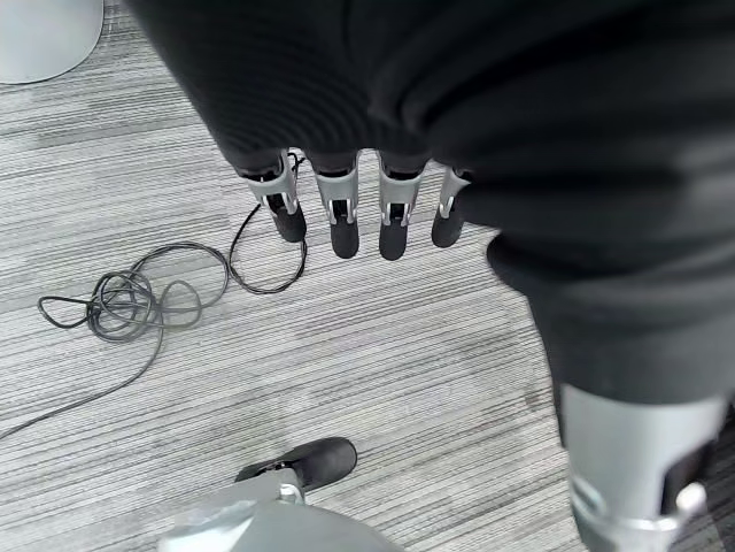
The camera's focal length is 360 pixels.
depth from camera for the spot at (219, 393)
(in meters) Roughly 0.568m
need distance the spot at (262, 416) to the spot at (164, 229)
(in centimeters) Roughly 34.9cm
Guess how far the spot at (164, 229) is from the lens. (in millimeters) Roughly 604mm
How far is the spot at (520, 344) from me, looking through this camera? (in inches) Roughly 26.3in
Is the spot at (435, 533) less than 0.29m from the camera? No
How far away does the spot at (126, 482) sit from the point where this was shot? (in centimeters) Roughly 52.9cm
